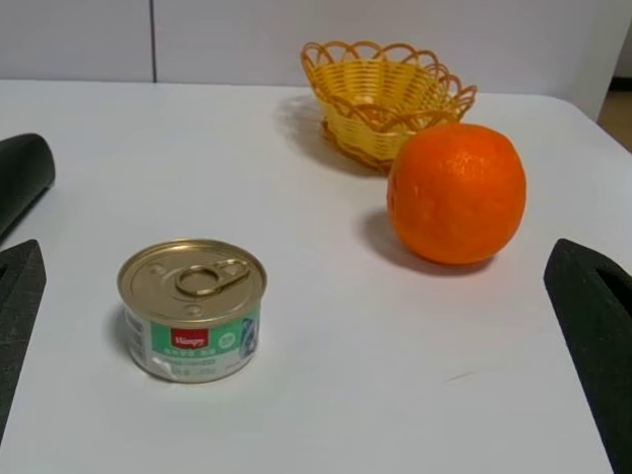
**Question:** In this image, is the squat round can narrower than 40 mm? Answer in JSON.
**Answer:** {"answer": false}

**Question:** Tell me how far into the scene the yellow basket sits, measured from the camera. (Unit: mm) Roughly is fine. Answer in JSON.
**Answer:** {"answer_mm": 564}

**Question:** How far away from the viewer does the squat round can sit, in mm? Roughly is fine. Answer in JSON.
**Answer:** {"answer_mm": 297}

